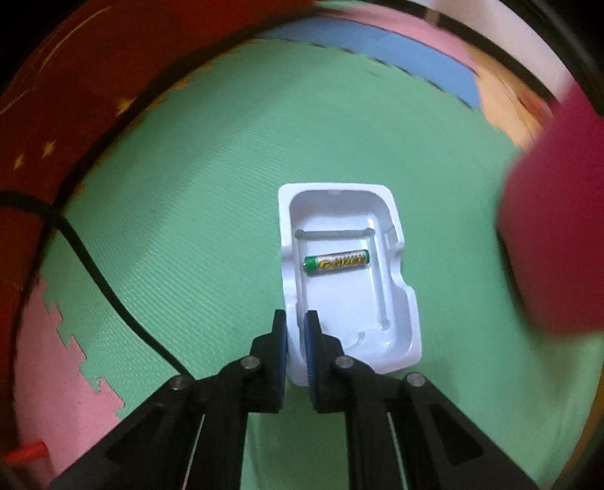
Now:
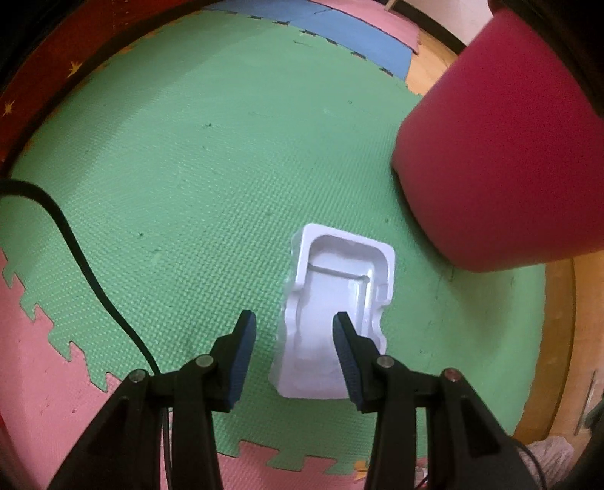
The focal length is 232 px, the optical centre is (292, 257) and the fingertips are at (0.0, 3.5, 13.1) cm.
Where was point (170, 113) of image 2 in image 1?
[248, 166]
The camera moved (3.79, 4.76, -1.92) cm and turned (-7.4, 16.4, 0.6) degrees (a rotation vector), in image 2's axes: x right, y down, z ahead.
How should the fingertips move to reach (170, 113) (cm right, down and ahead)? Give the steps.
Match in image 1: (248, 166)
Lens distortion: too large to triangulate
Estimated depth ≈ 17.5 cm
Right of the camera ≈ -12.3 cm
Down from the camera ≈ -14.6 cm
Offset = (right, down, depth) - fingertips = (-12.3, -14.6, 17.5) - (0.0, 3.5, 13.1) = (-12.3, -18.1, 4.4) cm
If I closed now, would that point be between the fingertips? no
